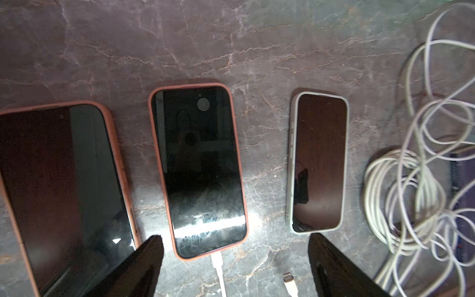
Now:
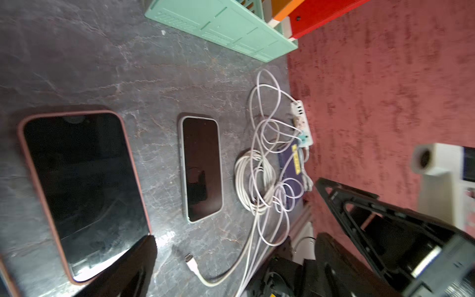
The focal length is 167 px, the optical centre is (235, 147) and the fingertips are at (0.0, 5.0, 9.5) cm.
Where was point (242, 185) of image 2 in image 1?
[376, 201]
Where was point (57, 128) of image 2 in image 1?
[175, 101]
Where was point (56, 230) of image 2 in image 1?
[168, 200]
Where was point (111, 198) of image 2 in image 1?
[214, 182]
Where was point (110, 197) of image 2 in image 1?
[213, 180]
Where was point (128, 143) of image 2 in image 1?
[234, 123]
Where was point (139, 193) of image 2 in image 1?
[240, 181]
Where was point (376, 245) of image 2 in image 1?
out of view
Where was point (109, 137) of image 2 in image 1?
[218, 114]
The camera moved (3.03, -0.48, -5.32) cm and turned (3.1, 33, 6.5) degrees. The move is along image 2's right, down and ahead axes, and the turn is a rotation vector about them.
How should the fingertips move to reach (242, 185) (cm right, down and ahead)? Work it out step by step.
Match in image 1: (376, 201)
Lens distortion: small
Corrected for the turn = (376, 201) rotated by (-3.1, -33, -6.5) degrees = (261, 189)
Disparity in x = 261 - 242 = 19 px
Pixels from centre = 261 - 235 = 26 px
Depth = (focal length * move right - pixels from centre * move ahead) / disparity = (167 * 3.03 - 26 * (-5.32)) / 19 = (506.01 - (-138.32)) / 19 = 644.33 / 19 = 33.9 cm
Right of the camera ~ 1.3 cm
Down from the camera ~ 7.3 cm
Offset = (right, down, depth) - fingertips = (1.3, 7.3, 33.9) - (0.0, 5.0, 9.5) = (1.3, 2.3, 24.4) cm
Would closing now pinch that exact spot? no
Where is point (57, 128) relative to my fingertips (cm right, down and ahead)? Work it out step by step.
Match in image 1: (175, 101)
Lens distortion: small
Corrected for the turn = (175, 101) rotated by (-3.1, -33, -6.5) degrees = (10, 106)
Disparity in x = 10 - 57 = -47 px
Pixels from centre = 10 - 235 = -225 px
Depth = (focal length * move right - pixels from centre * move ahead) / disparity = (167 * 3.03 - (-225) * (-5.32)) / (-47) = (506.01 - 1197) / (-47) = -690.99 / (-47) = 14.7 cm
Right of the camera = (x - centre x) * depth / focal length = (57 - 235) * 14.7 / 167 = -15.7 cm
Down from the camera = (y - centre y) * depth / focal length = (128 - 147) * 14.7 / 167 = -1.7 cm
Offset = (right, down, depth) - fingertips = (-15.7, -1.7, 14.7) - (0.0, 5.0, 9.5) = (-15.7, -6.7, 5.2) cm
Would closing now pinch that exact spot? no
